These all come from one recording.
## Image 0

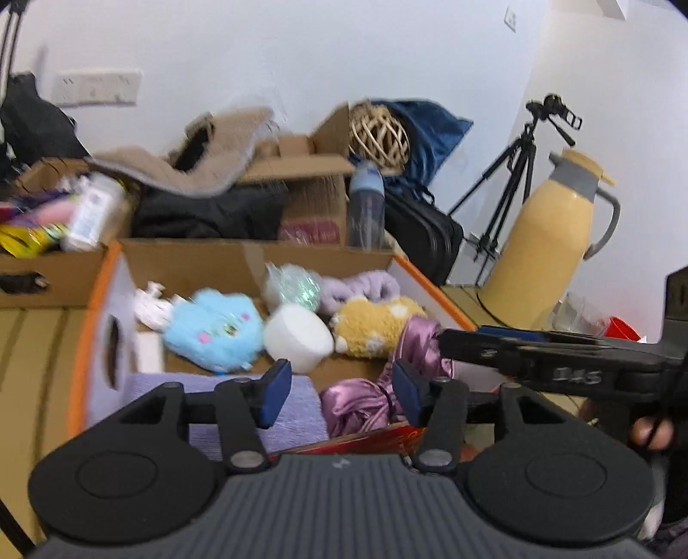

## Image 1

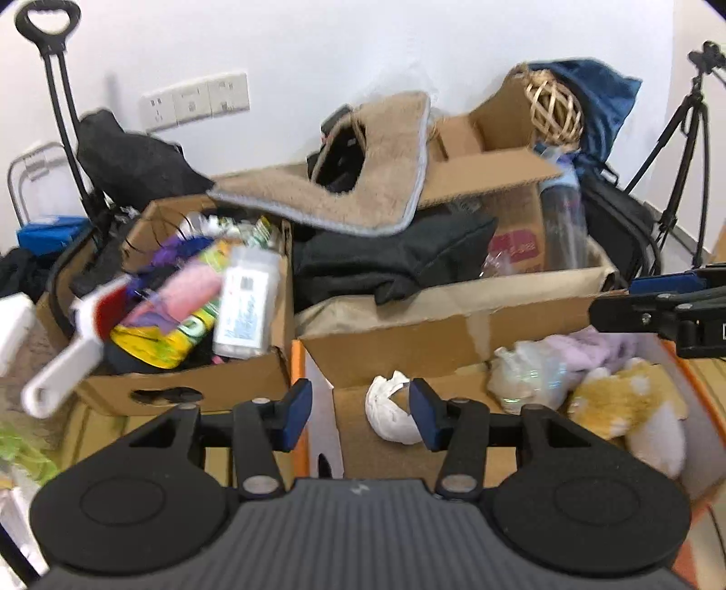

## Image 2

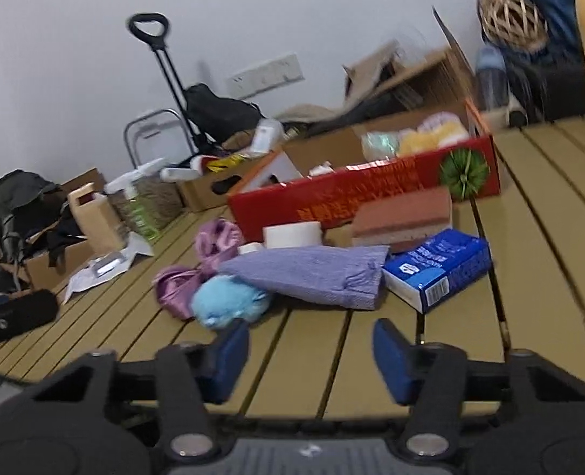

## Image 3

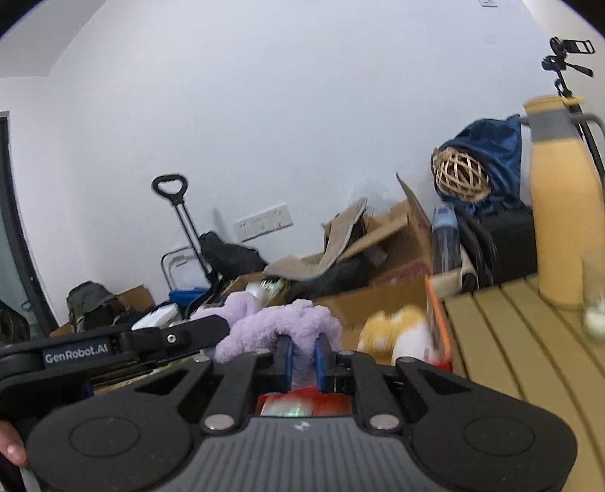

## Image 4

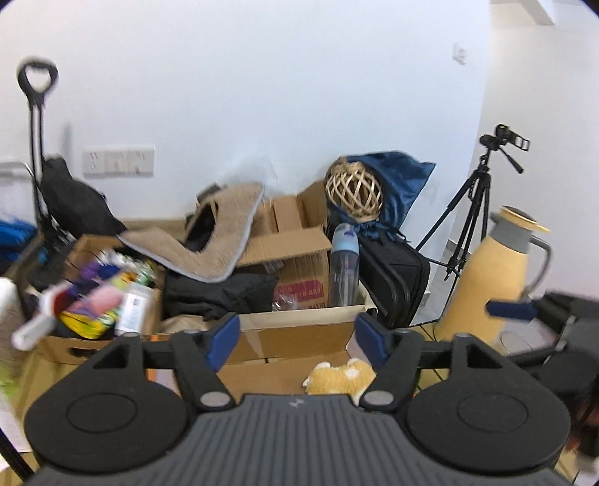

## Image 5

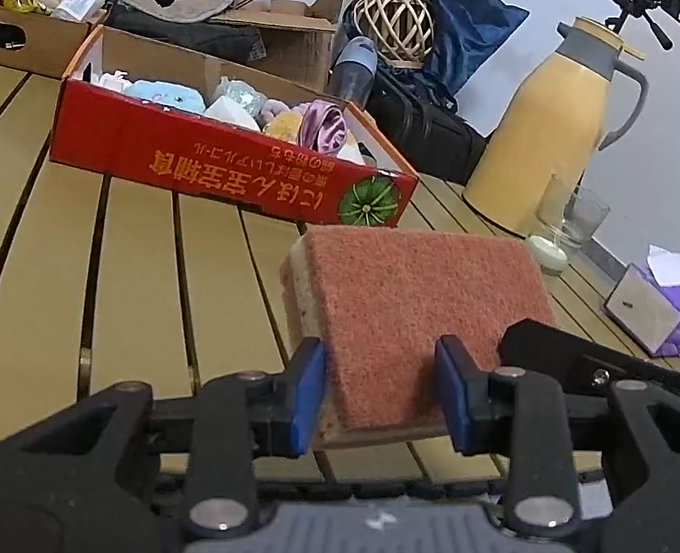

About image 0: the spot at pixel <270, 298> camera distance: 11.8 in.
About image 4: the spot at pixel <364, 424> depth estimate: 2.0 in.
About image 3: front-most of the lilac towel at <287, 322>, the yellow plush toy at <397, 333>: The lilac towel.
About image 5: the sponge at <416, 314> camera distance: 6.9 in.
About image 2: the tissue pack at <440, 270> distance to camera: 11.1 in.
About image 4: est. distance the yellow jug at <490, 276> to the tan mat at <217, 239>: 21.2 in.
